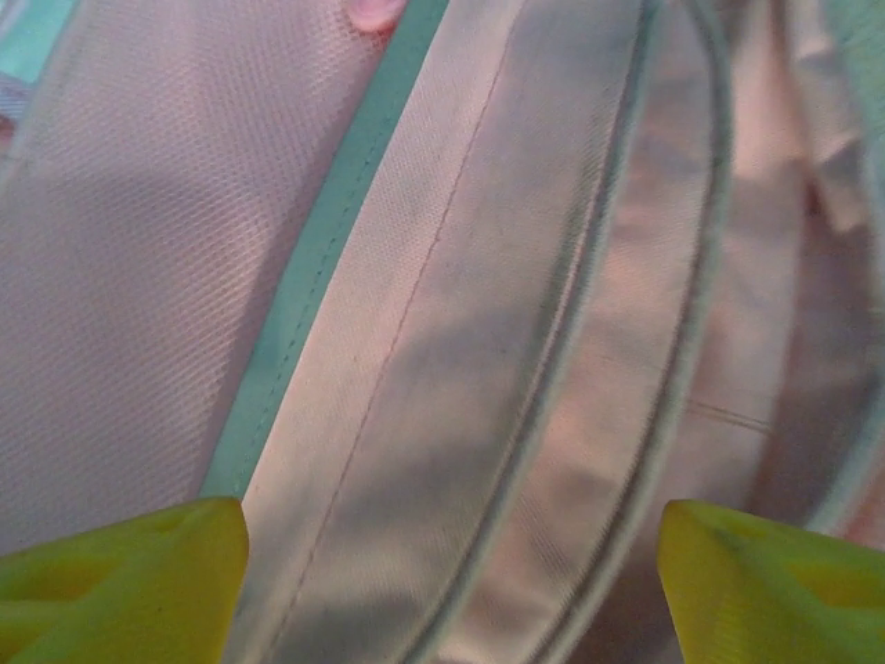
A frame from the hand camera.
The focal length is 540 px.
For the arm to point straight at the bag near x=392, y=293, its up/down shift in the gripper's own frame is 1.1 in up.
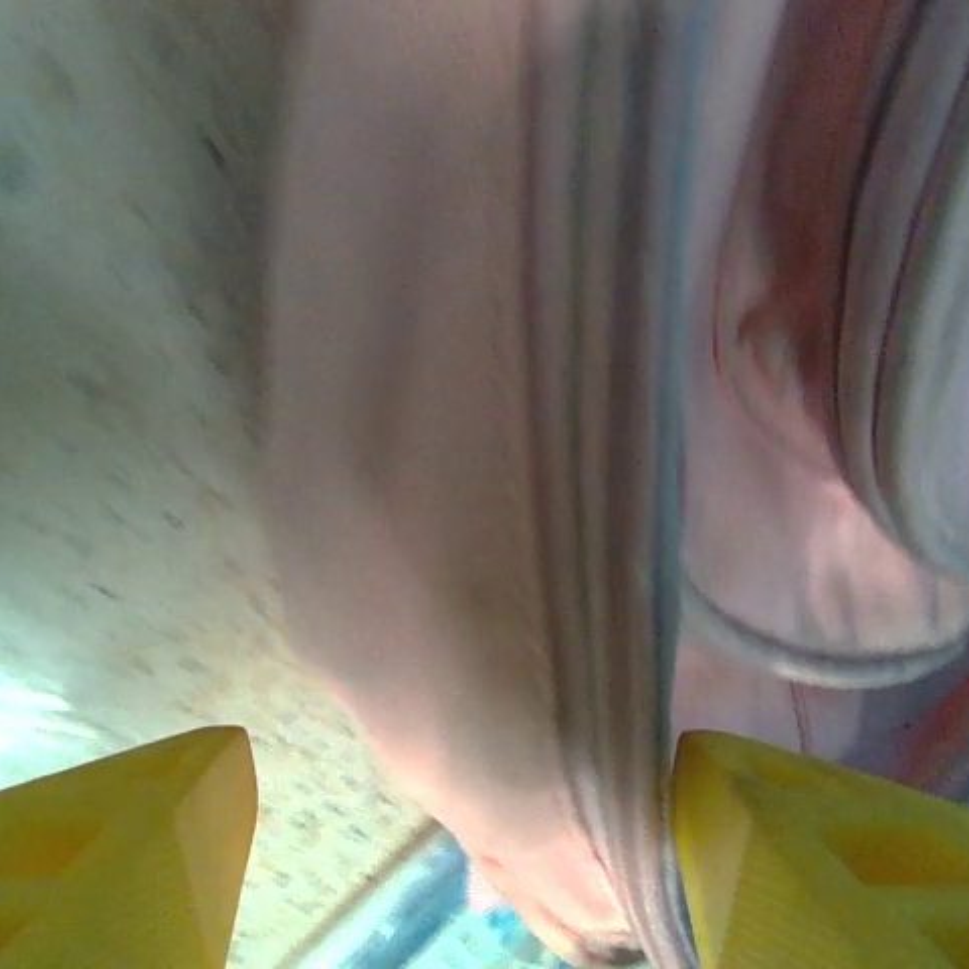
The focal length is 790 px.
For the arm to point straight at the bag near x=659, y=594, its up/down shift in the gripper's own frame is 0.9 in up.
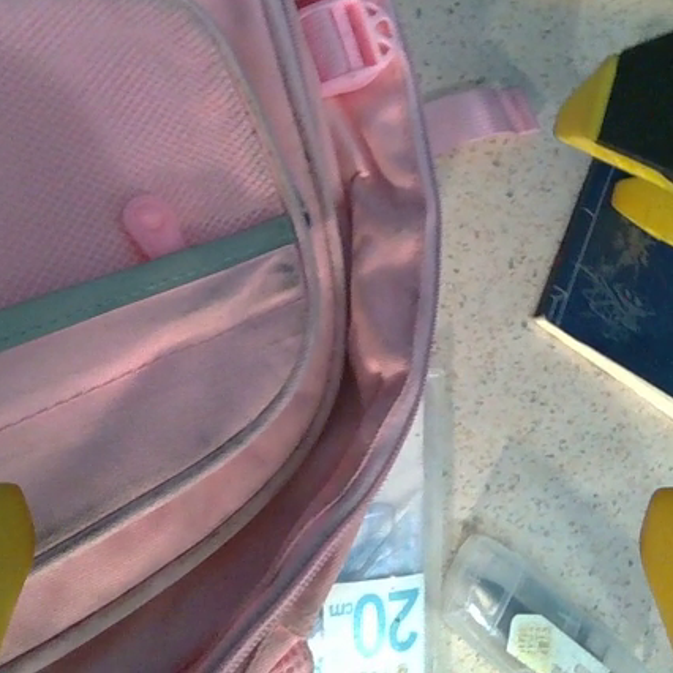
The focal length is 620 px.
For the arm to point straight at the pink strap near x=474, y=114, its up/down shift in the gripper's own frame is 0.6 in up.
